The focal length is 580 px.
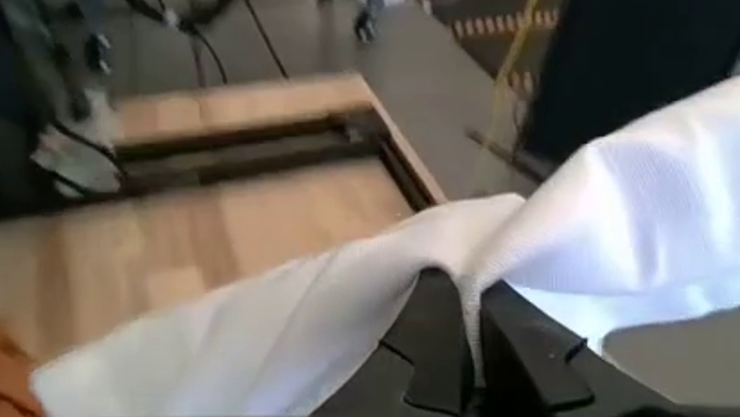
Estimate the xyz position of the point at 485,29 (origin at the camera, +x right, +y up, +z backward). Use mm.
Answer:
(598, 917, -2932)

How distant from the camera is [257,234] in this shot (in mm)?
586

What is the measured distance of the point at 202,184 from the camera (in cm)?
63.0

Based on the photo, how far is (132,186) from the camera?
600 millimetres

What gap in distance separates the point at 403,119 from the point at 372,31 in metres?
0.727

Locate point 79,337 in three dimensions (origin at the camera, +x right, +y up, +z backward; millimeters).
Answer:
(-233, -103, -485)

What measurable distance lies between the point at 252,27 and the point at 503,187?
1449 millimetres

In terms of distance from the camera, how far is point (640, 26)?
66.84 inches

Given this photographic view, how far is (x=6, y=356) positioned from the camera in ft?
1.363

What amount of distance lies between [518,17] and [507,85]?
719 millimetres

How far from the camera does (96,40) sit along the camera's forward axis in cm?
218.2

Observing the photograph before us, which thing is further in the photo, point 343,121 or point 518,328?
point 343,121

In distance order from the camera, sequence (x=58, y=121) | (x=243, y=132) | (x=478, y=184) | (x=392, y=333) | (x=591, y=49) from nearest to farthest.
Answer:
1. (x=392, y=333)
2. (x=58, y=121)
3. (x=243, y=132)
4. (x=591, y=49)
5. (x=478, y=184)

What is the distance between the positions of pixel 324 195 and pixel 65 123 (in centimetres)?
28.1

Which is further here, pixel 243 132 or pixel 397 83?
pixel 397 83

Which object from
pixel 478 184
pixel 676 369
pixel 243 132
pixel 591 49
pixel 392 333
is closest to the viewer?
pixel 392 333

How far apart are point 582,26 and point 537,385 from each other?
1.918m

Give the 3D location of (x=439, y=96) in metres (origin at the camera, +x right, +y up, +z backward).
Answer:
(0.300, 0.480, -2.465)

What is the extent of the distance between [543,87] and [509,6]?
1400mm

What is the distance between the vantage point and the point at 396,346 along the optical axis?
0.245 ft

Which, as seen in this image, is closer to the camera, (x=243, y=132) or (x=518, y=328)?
(x=518, y=328)

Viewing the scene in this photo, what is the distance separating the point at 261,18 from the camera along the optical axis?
2806 millimetres

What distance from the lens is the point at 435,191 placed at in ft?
2.098
